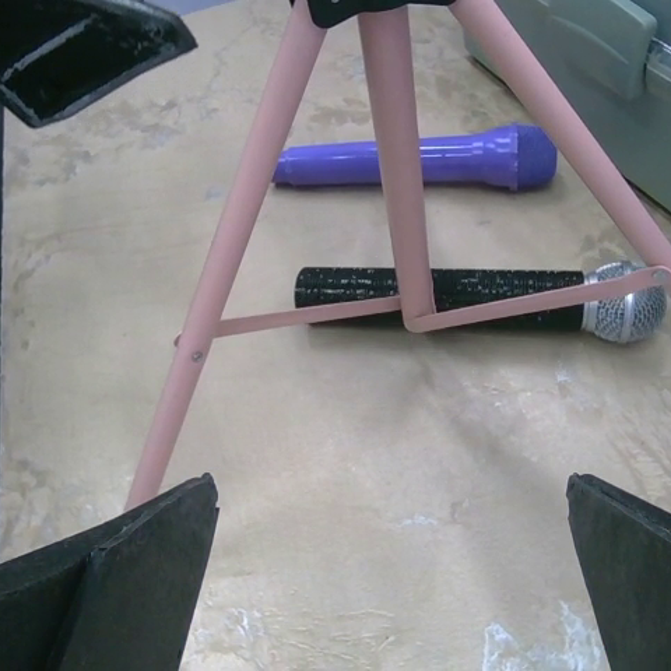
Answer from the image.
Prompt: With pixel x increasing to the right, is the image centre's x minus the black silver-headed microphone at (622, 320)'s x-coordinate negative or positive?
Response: negative

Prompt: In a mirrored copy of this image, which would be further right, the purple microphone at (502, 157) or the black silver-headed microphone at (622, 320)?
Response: the purple microphone

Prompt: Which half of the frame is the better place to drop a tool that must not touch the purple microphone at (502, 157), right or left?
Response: left

